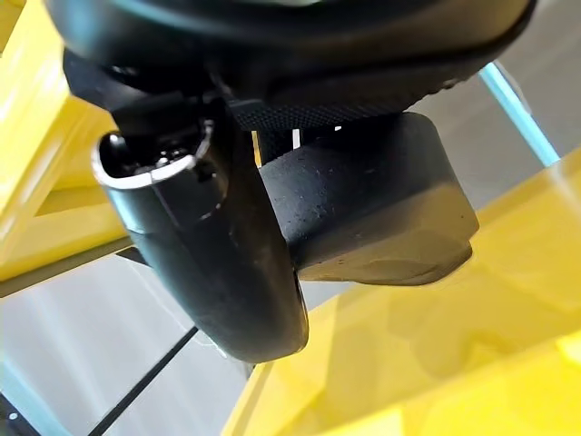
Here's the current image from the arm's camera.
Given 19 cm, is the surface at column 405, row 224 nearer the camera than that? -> yes
